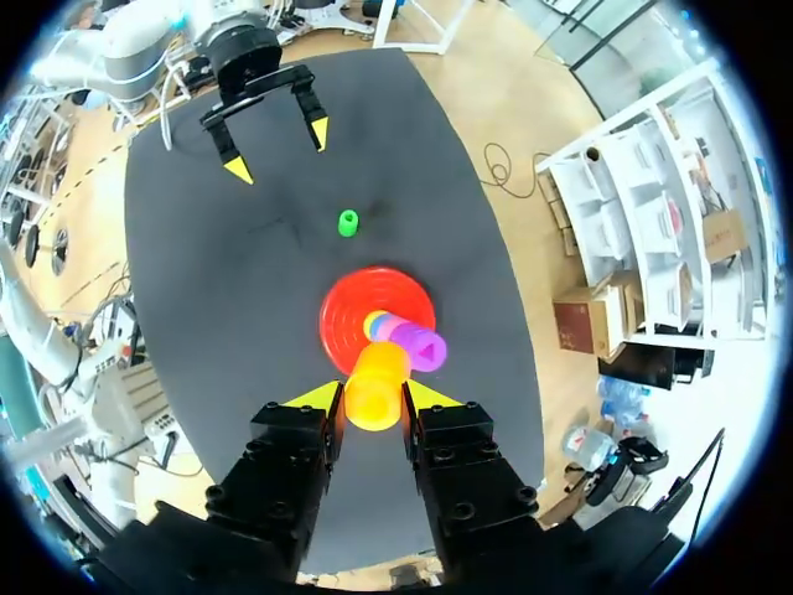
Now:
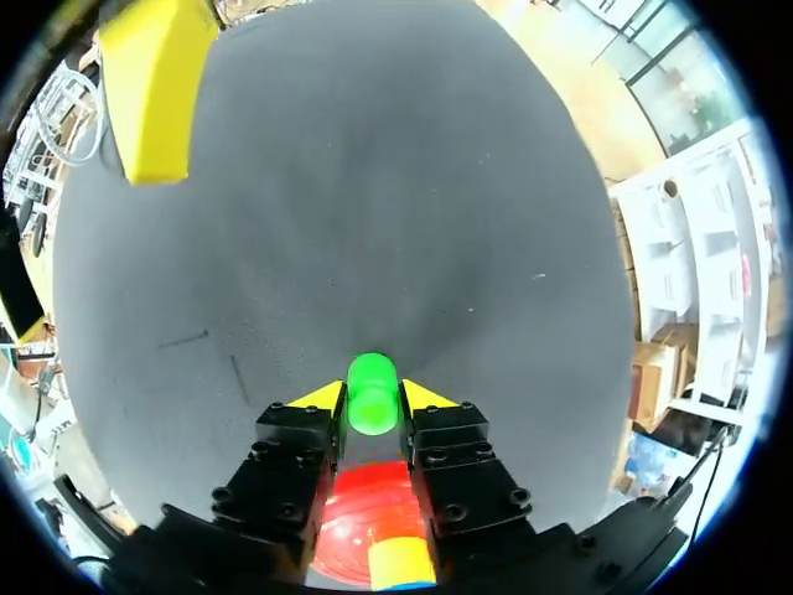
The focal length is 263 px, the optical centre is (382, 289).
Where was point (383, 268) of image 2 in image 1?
[359, 188]
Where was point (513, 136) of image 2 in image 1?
[411, 136]
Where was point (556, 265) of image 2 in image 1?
[431, 184]
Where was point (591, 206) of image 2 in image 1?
[452, 160]
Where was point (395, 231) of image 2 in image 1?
[363, 176]
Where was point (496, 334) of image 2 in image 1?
[405, 209]
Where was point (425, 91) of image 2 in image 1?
[372, 121]
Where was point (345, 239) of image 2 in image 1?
[345, 179]
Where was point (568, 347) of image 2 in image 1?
[443, 217]
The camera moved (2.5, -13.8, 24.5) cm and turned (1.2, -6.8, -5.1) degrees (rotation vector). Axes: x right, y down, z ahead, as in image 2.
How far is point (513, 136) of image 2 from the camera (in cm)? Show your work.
Same point in image 1: (411, 136)
Lens distortion: too large to triangulate
Depth: about 15.0 cm
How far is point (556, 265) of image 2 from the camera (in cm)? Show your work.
Same point in image 1: (431, 184)
Lens distortion: too large to triangulate
Depth: about 14.9 cm
